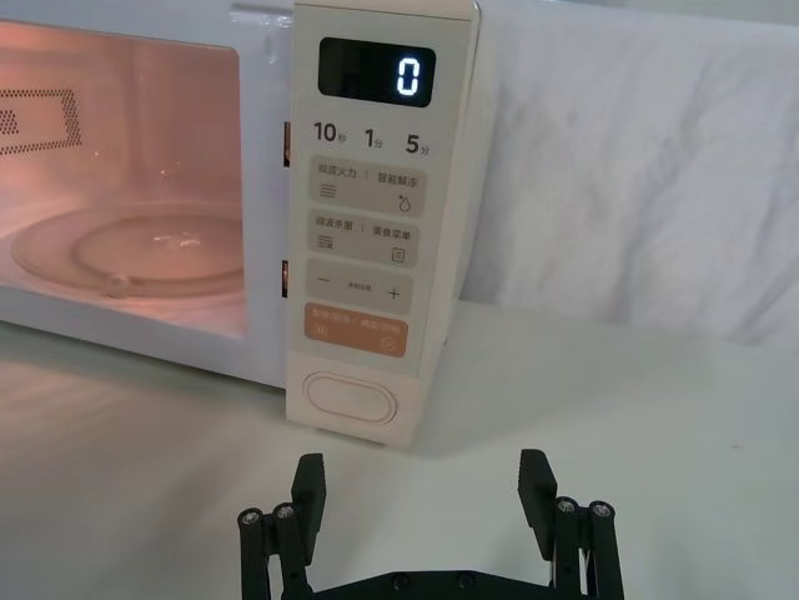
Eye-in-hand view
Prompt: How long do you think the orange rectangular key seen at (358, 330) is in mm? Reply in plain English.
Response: 59 mm, roughly.

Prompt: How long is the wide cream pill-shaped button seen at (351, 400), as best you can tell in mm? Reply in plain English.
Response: About 58 mm.

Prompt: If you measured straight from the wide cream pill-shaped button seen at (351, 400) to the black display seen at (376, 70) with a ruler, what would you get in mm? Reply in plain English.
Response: Looks like 178 mm.

